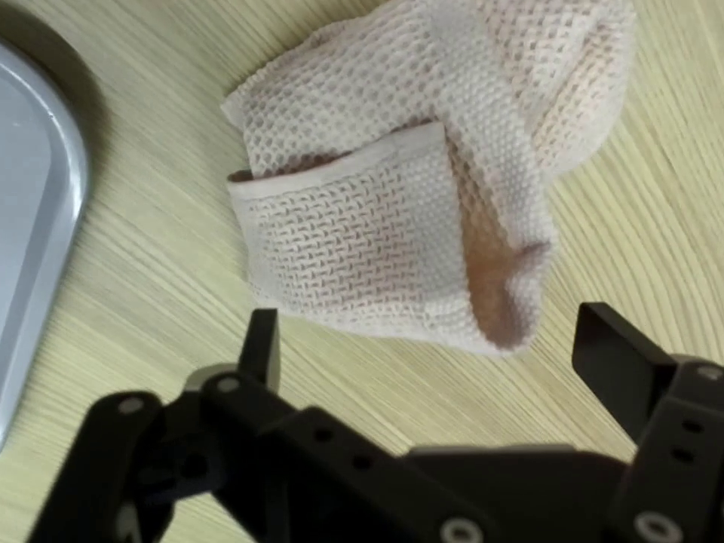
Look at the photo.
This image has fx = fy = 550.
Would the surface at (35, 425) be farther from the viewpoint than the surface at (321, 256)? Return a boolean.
true
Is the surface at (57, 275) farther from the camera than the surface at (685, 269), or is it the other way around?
the surface at (685, 269)
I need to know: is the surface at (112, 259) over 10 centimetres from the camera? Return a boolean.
true
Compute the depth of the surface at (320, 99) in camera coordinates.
Maybe 19.8 centimetres.
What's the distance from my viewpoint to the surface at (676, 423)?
I'd say 9.5 centimetres.
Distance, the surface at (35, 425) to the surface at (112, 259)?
Estimated: 15.1 centimetres.
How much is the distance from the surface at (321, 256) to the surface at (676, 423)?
Somewhere around 14.3 centimetres.
